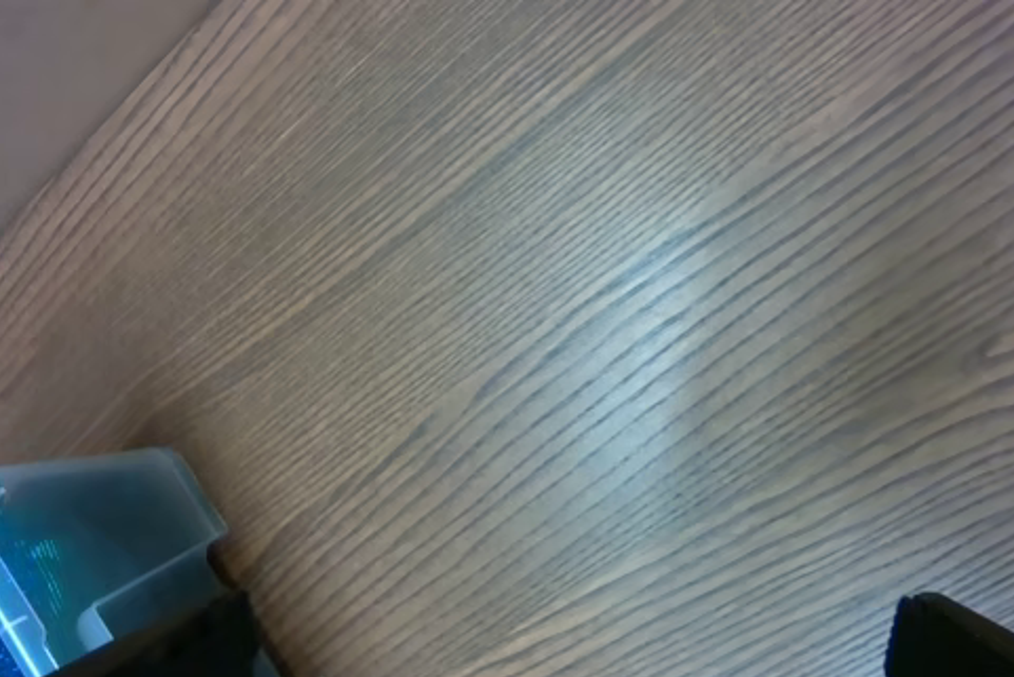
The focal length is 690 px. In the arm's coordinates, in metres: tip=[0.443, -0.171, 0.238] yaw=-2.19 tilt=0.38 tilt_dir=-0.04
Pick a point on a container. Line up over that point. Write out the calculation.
Container: at (79, 536)
Going straight down, the gripper lands at: (682, 394)
Offset right in the image ≈ -0.284 m
Offset up in the image ≈ -0.071 m
Image right, in the arm's axes = (cos(yaw), sin(yaw)) = (cos(-2.19), sin(-2.19)) = (-0.580, -0.814)
Image up, in the arm's axes = (-sin(yaw), cos(yaw)) = (0.814, -0.580)
Move = offset right × image right + offset up × image up = -0.284 × (-0.580, -0.814) + (-0.071) × (0.814, -0.580) = (0.107, 0.272) m
Goal = tip + move = (0.443, -0.171) + (0.107, 0.272) = (0.550, 0.101) m
Length of the move = √(0.107² + 0.272²) = 0.292 m
Lined up to begin with (within 0.02 m)? 0.292 ≥ 0.02, so no
